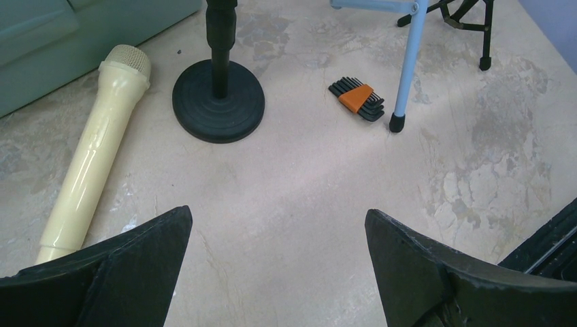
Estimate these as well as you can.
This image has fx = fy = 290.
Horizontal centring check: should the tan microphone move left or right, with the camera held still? Right
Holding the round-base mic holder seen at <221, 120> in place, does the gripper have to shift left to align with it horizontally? Yes
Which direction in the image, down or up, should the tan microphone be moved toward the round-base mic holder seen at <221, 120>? Down
